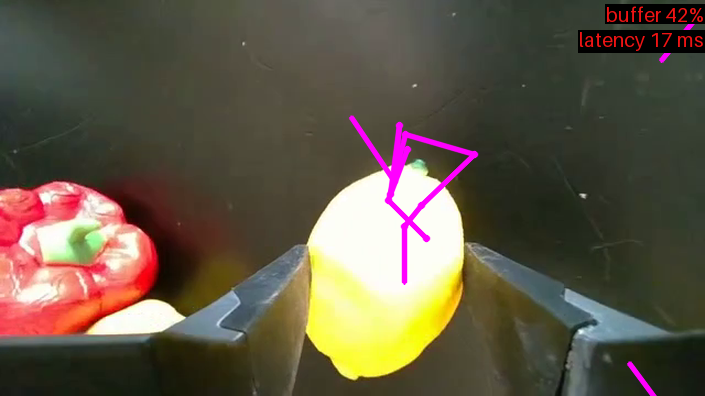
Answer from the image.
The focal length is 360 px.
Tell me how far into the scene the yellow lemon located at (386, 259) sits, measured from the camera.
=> 9.7 centimeters
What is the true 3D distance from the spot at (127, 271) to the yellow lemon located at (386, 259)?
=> 11.7 centimeters
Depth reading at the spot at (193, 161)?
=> 16.0 centimeters
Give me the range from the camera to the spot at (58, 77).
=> 17.2 centimeters
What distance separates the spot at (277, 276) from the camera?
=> 8.0 centimeters
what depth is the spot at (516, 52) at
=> 11.9 centimeters
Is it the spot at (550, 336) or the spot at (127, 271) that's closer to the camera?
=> the spot at (550, 336)
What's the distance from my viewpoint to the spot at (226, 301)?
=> 6.8 centimeters
